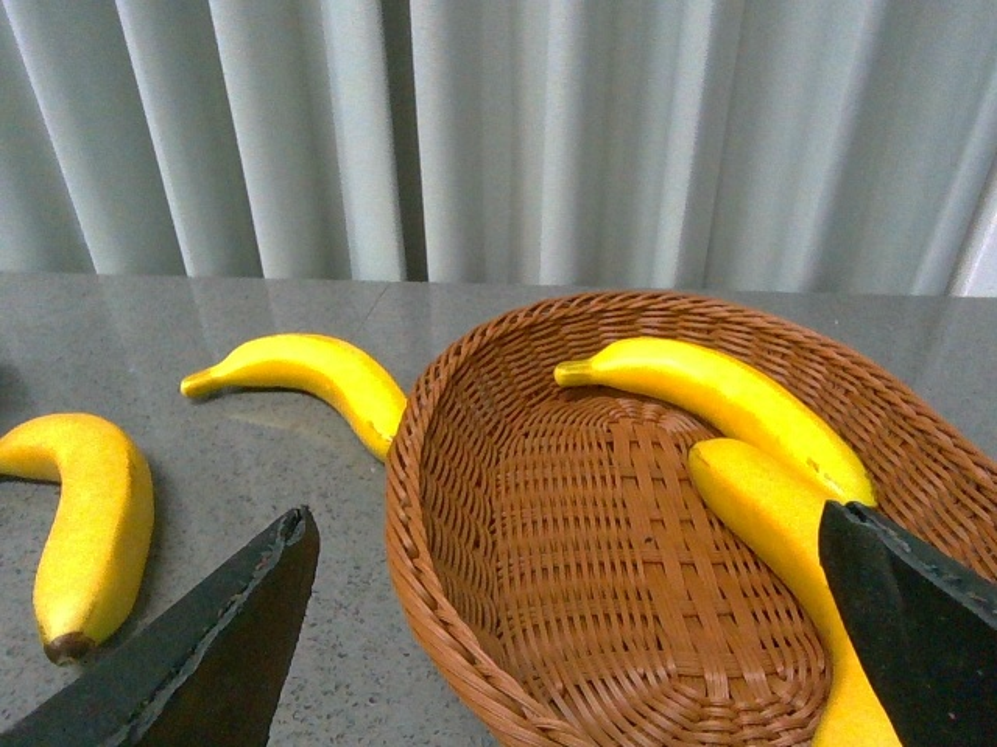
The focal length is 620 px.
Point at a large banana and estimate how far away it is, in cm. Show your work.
Pixel: (708, 382)
Edges: (601, 352), (857, 458)
Span in the image = sqrt((857 - 601)^2 + (458 - 352)^2) = 277 px
Real span: about 15.7 cm
Distance = focal length * real span / span in the image = 620 * 15.7 / 277 = 35.1 cm
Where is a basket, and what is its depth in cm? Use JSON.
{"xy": [572, 587], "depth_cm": 27.6}
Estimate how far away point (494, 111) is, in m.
0.583
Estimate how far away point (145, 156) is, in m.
0.617
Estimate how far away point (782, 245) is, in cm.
62.5
